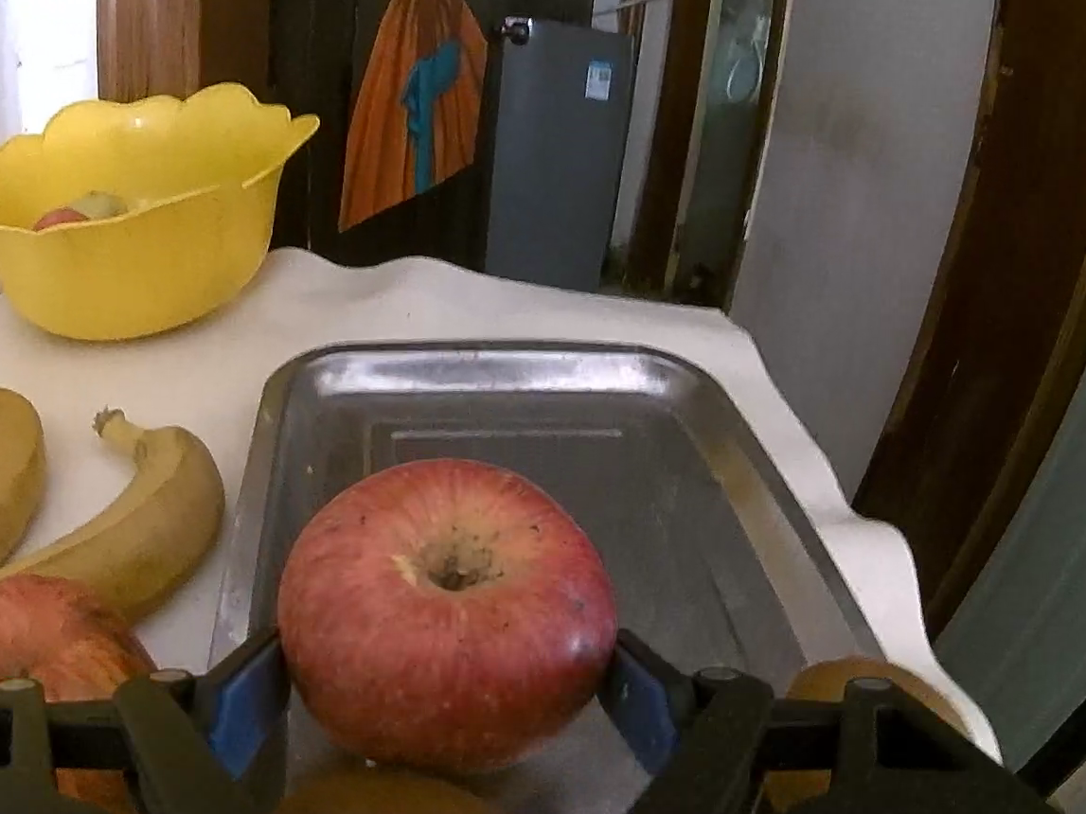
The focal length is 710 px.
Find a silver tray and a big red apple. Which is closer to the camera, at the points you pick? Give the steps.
Silver tray: at (719, 564), depth ~ 23.9 cm
Big red apple: at (445, 602), depth ~ 12.2 cm
Compare the depths: 12.2 < 23.9
Closer: big red apple
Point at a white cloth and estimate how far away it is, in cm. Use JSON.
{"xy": [203, 376], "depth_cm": 33.4}
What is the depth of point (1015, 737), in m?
0.541
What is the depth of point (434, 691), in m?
0.115
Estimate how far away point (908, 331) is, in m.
0.886
